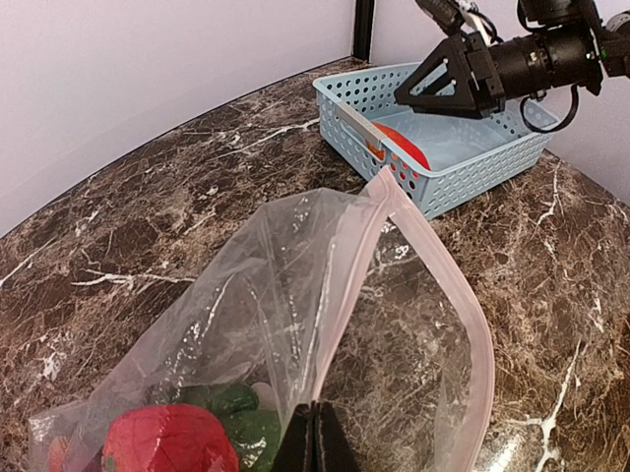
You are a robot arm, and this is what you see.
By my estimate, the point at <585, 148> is 0.438m from the camera.
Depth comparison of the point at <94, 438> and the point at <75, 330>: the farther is the point at <75, 330>.
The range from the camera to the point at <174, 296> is 0.294m.
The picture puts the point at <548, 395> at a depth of 0.220m.
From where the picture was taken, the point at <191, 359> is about 0.256m away.
